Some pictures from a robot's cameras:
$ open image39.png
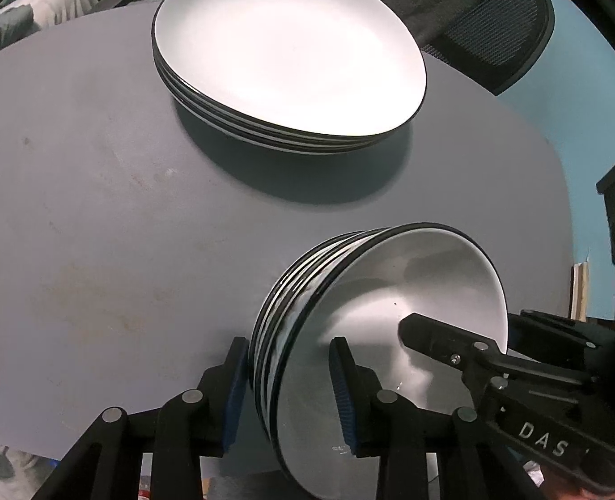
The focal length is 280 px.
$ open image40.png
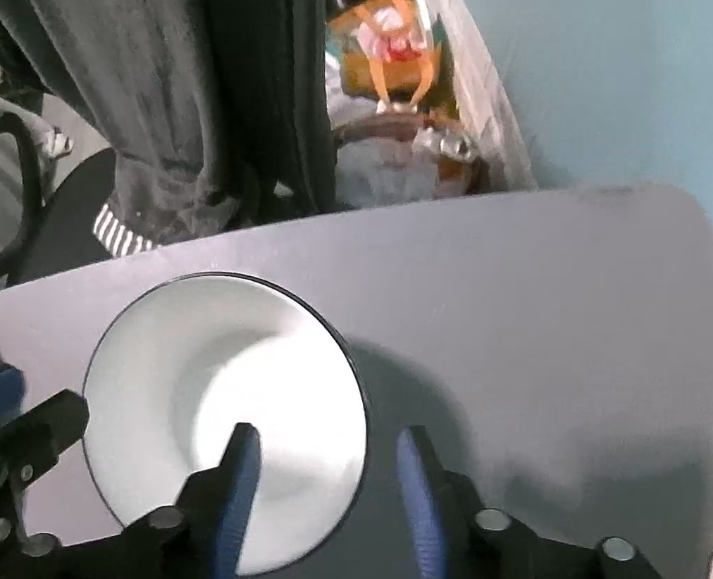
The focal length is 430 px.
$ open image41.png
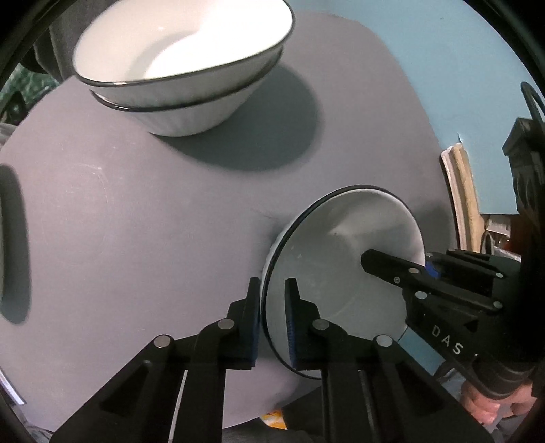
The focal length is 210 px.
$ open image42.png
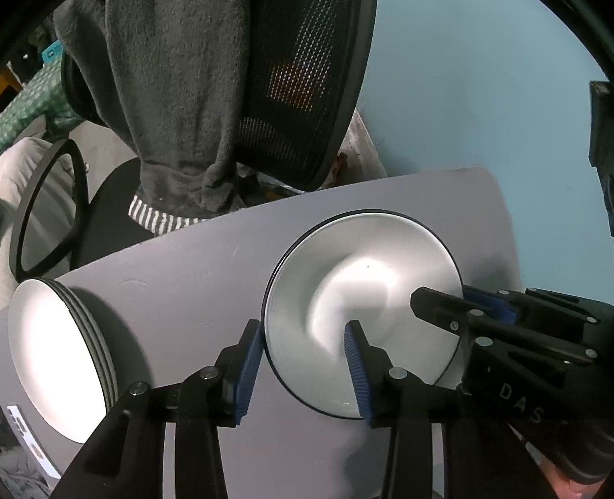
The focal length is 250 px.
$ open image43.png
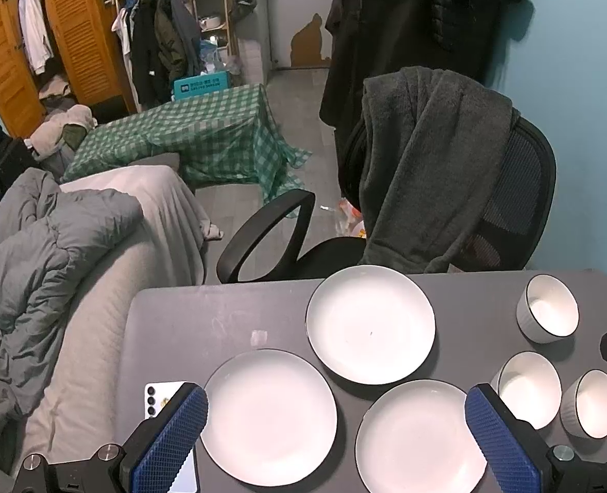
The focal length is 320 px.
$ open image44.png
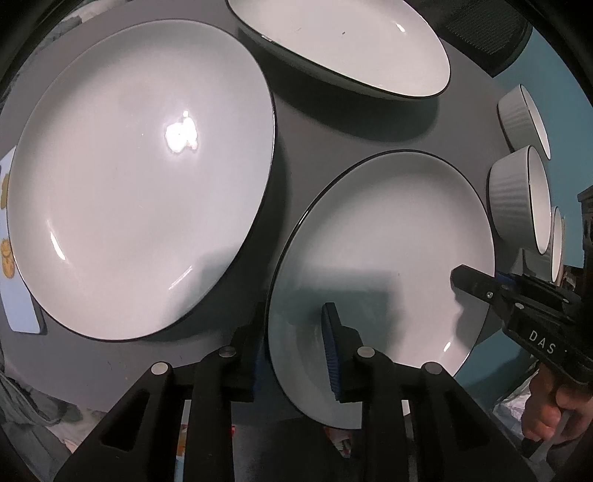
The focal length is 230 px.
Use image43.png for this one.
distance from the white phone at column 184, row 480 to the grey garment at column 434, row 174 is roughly 0.608 m
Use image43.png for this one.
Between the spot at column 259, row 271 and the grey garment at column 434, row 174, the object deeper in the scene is the spot at column 259, row 271.
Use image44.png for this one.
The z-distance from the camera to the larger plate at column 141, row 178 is 0.132 m.
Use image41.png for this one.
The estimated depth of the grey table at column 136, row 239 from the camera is 0.121 m.
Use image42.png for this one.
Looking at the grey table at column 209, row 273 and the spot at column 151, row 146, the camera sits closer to the grey table at column 209, row 273.
